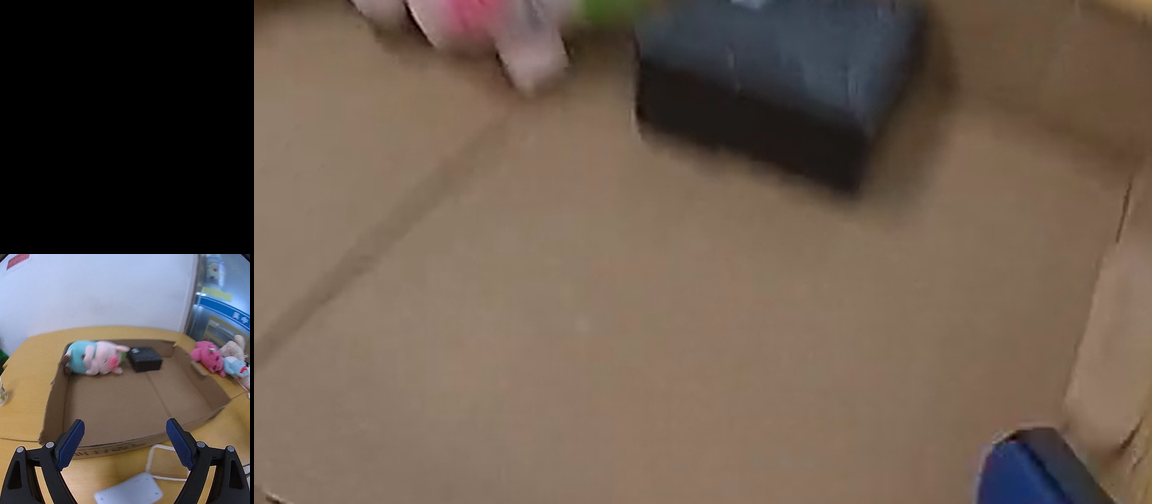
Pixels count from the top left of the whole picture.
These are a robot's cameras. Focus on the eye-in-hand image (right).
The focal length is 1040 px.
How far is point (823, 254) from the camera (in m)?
0.377
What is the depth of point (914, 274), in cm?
36.8
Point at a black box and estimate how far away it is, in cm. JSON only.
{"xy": [780, 56], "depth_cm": 39.5}
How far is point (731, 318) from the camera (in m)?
0.354
